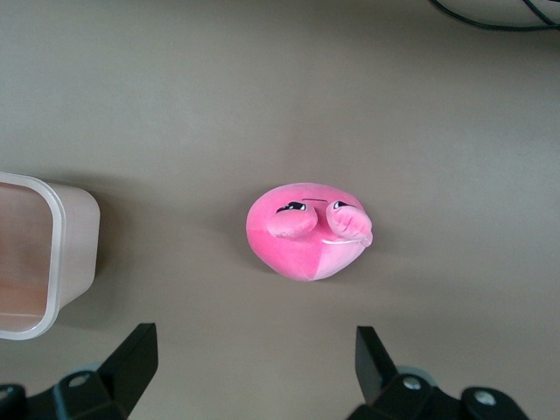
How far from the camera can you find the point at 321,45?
558 mm

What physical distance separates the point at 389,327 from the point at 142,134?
552 millimetres

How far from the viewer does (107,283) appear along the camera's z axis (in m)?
0.618

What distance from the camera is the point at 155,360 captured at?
0.545 ft

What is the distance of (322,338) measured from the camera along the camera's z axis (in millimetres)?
607

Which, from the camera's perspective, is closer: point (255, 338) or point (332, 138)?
point (332, 138)

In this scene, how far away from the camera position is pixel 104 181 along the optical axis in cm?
59.9

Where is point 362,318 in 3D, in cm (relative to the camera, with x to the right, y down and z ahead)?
(14.3, 18.9, 59.9)

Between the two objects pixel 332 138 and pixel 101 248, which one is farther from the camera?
pixel 101 248

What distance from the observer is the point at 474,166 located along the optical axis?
564mm

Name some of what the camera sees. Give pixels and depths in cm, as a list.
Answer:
- toy (308, 230): 40.1 cm

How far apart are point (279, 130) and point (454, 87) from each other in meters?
0.297

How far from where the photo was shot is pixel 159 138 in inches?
23.08

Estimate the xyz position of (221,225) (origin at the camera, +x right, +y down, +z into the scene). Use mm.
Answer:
(-106, 24, 596)

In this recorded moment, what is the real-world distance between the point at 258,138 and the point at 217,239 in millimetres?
190

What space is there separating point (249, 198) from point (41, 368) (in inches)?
20.49

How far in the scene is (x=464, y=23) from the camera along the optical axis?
1.780ft
